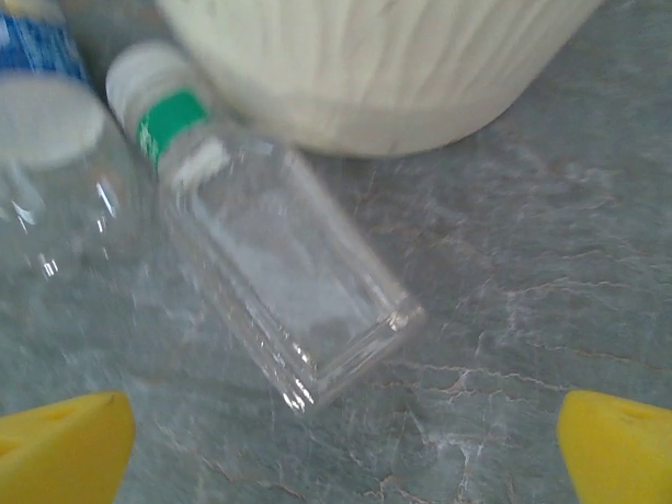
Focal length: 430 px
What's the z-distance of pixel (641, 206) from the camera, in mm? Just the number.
222
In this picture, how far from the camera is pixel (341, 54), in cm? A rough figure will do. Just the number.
14
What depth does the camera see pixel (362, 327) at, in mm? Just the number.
144
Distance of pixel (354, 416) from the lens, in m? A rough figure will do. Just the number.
0.19
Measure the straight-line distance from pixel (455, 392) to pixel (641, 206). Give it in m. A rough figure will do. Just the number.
0.14
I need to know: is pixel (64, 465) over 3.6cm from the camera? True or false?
True.
